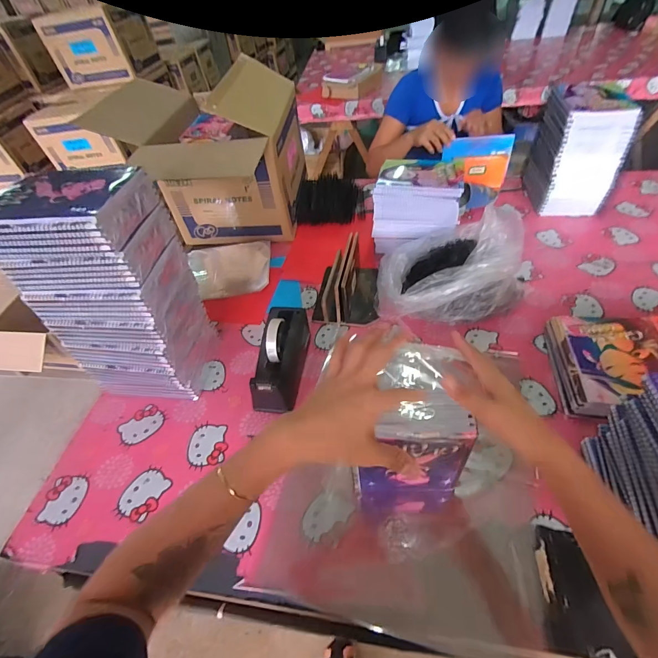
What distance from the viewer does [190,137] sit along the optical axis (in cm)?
112.5

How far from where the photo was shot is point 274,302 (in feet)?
2.958

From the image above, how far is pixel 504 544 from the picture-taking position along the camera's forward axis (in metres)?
0.528

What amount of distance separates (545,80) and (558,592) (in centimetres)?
232.0

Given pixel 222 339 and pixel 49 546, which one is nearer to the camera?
pixel 49 546

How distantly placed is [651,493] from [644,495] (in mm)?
14

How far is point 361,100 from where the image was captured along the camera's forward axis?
2.038 meters

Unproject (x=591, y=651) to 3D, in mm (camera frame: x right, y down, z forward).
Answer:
(320, 392, 440)

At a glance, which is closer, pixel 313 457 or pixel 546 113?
pixel 313 457

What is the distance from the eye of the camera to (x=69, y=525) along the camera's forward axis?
1.971 feet

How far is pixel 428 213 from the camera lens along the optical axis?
34.49 inches

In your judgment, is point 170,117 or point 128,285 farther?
point 170,117

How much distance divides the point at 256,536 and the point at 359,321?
47.6cm

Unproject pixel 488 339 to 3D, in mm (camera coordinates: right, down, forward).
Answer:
(340, 22, 769)

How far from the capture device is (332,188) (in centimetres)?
116.9

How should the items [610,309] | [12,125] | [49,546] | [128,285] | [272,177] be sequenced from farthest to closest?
[12,125]
[272,177]
[610,309]
[49,546]
[128,285]

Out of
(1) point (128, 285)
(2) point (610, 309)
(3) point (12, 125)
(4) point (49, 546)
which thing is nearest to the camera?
(1) point (128, 285)

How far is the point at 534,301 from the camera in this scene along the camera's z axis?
2.734 feet

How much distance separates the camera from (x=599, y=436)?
0.545 meters

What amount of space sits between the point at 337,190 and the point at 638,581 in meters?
1.114

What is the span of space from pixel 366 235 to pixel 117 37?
6.903 feet

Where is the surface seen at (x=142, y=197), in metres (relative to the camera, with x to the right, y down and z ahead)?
(-0.283, -0.199, 0.546)

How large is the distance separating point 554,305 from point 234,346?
73.1cm
